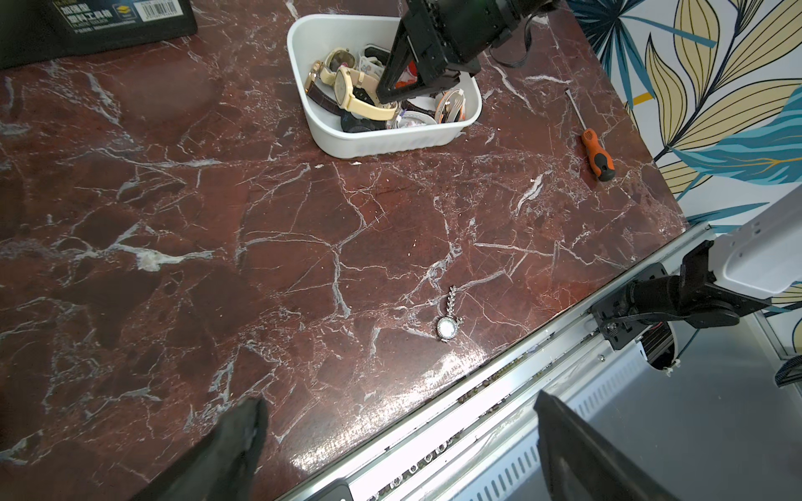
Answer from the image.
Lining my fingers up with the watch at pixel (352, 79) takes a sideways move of 6.3cm to the left.
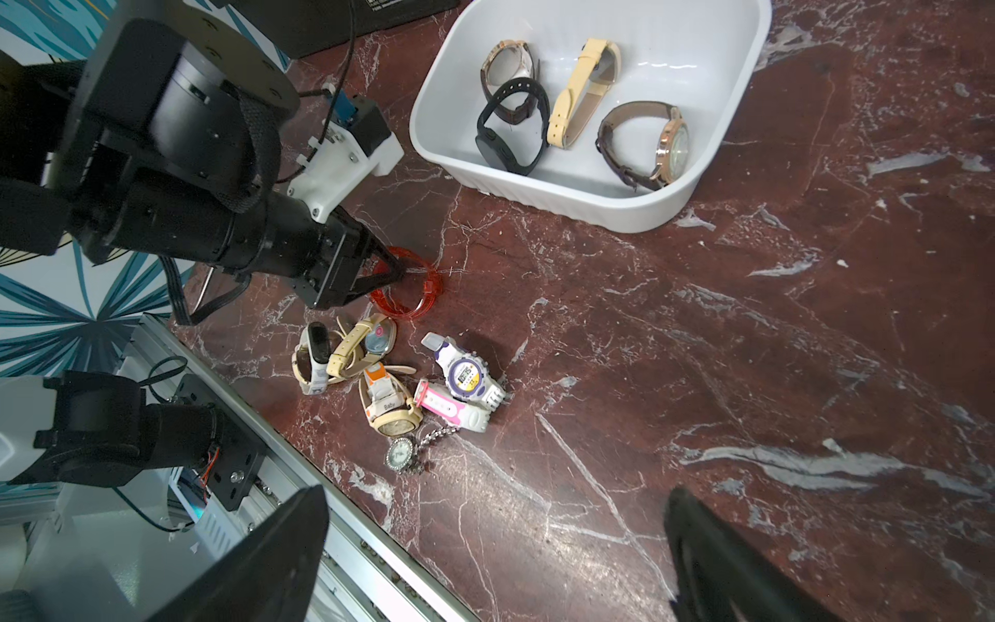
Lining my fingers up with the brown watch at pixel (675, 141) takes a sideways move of 12.5cm to the right.
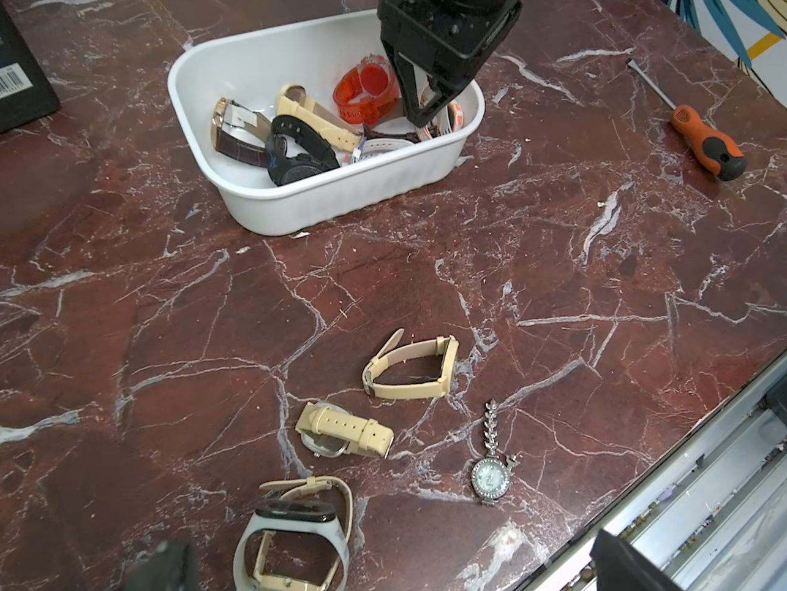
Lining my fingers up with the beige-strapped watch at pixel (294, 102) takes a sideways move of 8.9cm to the left.
